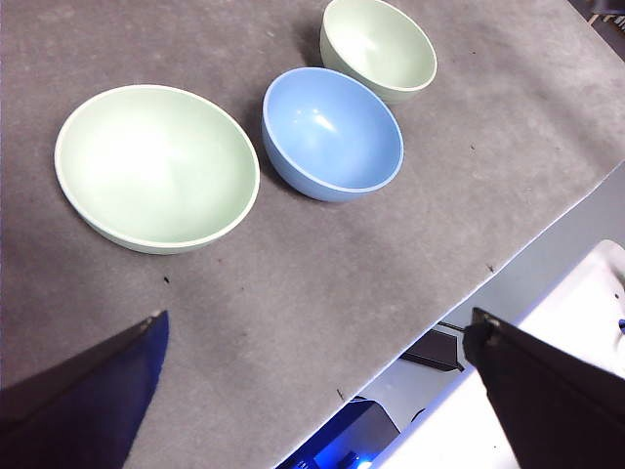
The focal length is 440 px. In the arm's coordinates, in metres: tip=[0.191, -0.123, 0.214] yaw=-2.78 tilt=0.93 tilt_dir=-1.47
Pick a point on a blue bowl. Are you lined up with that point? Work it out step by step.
Blue bowl: at (332, 132)
Going straight down, the gripper lands at: (219, 423)
Error right in the picture ≈ 0.081 m
Error up in the picture ≈ 0.277 m
Picture right, in the arm's axes = (cos(yaw), sin(yaw)) = (cos(-2.78), sin(-2.78)) = (-0.935, -0.354)
Picture up, in the arm's axes = (-sin(yaw), cos(yaw)) = (0.354, -0.935)
Move = error right × picture right + error up × picture up = 0.081 × (-0.935, -0.354) + 0.277 × (0.354, -0.935) = (0.022, -0.288) m
Goal = tip + move = (0.191, -0.123) + (0.022, -0.288) = (0.213, -0.411) m
Distance to move = √(0.022² + (-0.288)²) = 0.289 m
Lined up (within 0.02 m)? 0.289 ≥ 0.02, so no
